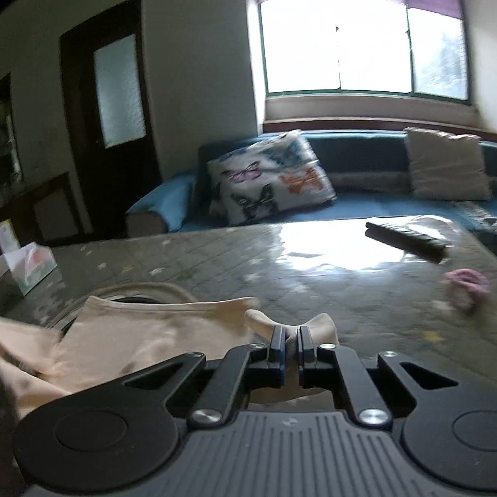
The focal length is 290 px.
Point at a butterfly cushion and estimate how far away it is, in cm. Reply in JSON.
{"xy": [267, 180], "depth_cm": 147.1}
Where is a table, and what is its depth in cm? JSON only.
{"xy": [366, 306], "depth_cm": 34.6}
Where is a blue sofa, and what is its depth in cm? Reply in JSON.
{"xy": [366, 199], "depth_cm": 161.1}
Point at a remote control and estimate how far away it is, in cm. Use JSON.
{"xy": [405, 235], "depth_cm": 46.9}
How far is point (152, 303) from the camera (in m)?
0.382
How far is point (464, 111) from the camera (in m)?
2.080
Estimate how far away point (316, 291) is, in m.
0.380
